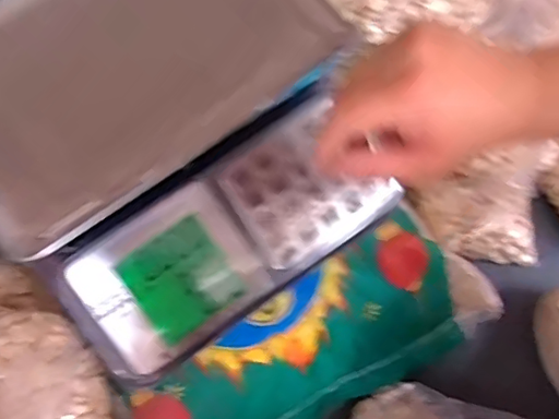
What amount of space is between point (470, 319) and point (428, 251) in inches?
4.21

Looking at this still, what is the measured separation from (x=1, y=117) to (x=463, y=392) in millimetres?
604

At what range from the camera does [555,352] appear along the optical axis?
26.87 inches

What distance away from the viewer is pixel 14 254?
1.531ft

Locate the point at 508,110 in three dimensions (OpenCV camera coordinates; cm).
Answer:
(12.4, -5.1, 35.4)

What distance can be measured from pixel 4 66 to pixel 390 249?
1.263 feet

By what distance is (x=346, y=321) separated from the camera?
23.33 inches

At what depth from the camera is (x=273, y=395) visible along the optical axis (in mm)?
585

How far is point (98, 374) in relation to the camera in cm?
51.2

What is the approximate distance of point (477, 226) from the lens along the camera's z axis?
0.710 metres

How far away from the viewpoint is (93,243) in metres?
0.500

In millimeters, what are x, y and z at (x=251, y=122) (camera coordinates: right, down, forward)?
(-24, -68, 523)

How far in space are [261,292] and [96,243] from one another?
148 mm

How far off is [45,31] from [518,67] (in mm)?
392

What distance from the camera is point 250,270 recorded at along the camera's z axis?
1.749ft

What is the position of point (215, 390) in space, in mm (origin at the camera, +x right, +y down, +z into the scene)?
(-60, 172, 556)

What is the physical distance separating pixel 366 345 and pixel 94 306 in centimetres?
27.6

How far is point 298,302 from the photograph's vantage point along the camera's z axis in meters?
0.573
